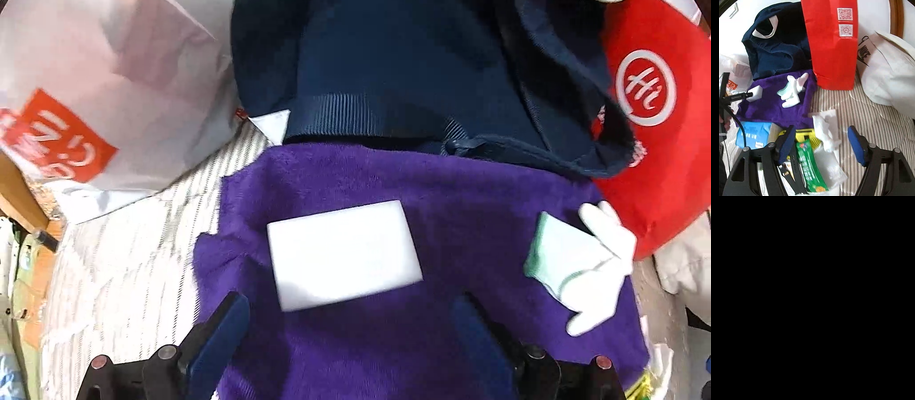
From the navy garment at (771, 50) to the green packet at (811, 166) it is 38.9 centimeters.
As for the green packet at (811, 166) and the red paper bag at (833, 52), the farther away is the red paper bag.
From the viewpoint of this photo, the sponge at (755, 93) is 32.9 centimeters away.
The real-world distance between the blue packet at (752, 134) and the sponge at (755, 93) is approximately 20.2 centimeters.
The white bag at (895, 78) lies at roughly 13.7 centimeters from the camera.
The vector from the white bag at (895, 78) to pixel (748, 138) has a length of 37.5 centimeters.
Seen from the camera, the navy garment at (771, 50) lies at a depth of 29.4 centimeters.
Between pixel (856, 148) and pixel (771, 52), the one that comes first in depth is pixel (856, 148).
